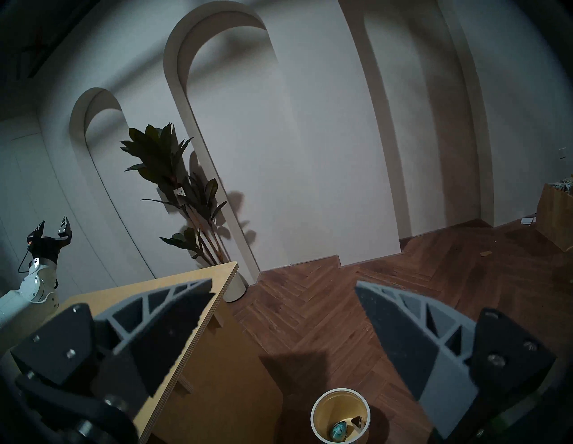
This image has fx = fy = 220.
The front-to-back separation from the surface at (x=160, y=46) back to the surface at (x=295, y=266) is 0.70 meters.
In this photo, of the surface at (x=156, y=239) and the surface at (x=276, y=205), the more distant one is the surface at (x=156, y=239).
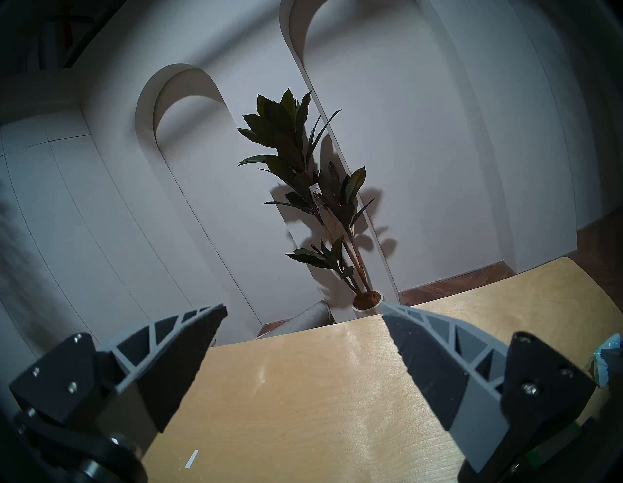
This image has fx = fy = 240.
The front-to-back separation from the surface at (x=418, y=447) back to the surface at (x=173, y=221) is 1.51 meters.
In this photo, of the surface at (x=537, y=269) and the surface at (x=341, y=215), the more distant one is the surface at (x=341, y=215).
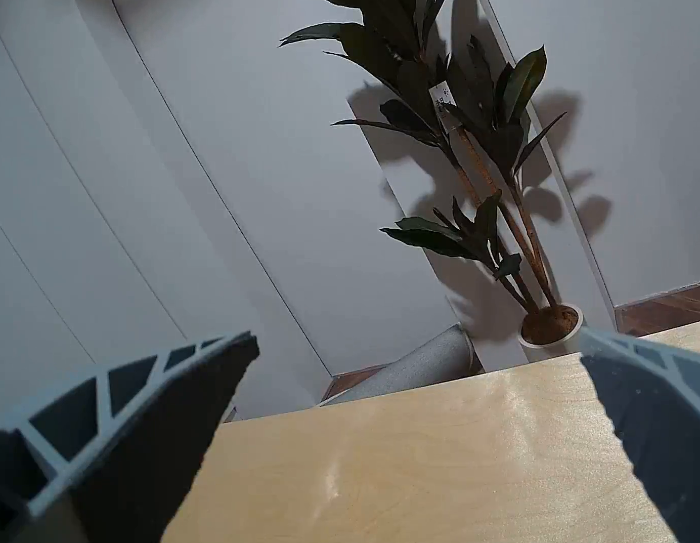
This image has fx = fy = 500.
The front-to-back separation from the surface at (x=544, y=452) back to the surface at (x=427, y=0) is 0.69 meters.
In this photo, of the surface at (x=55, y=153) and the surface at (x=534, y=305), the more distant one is the surface at (x=55, y=153).
